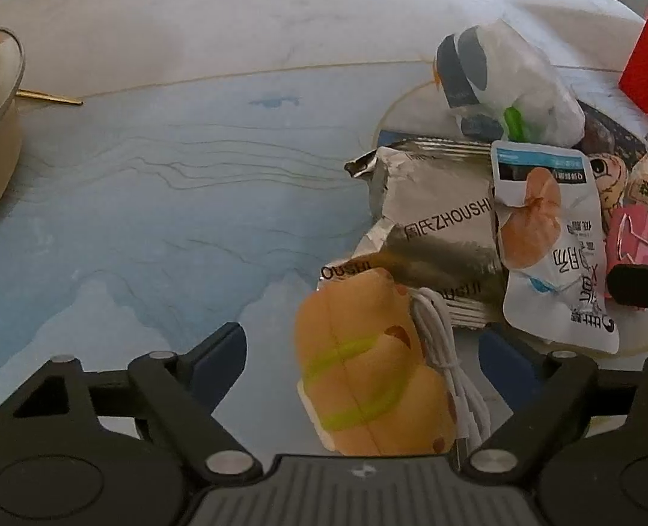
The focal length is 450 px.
Input: Which is further into the scene, the orange bread-shaped toy at <368, 375> or the pink clip at <635, 237>? Reply in plain English.
Output: The more distant is the pink clip.
Input: What's the camera-distance offset of the silver ZHOUSHI packet at <440, 219> beyond pixel <308, 363>? Roughly is fine. Reply in plain English.
Output: I'd say 0.04 m.
Input: Distance of pixel <237, 386> from the lens? Roughly is fine. Reply in plain English.
Output: About 0.18 m.
Input: Which object lies further away from the lens, pixel <541, 364> or the white plastic bag at <512, 87>? Reply in plain English.
Output: Probably the white plastic bag at <512, 87>.
Input: Pixel <570, 307> further away than pixel <196, 213>?
Output: No.
Input: What's the camera's distance to pixel <29, 6>? Roughly is fine. Reply in plain English.
Output: Its depth is about 0.41 m.
Input: Distance of pixel <530, 67> from the lens? Roughly is fine. Reply in plain English.
Output: Around 0.19 m.
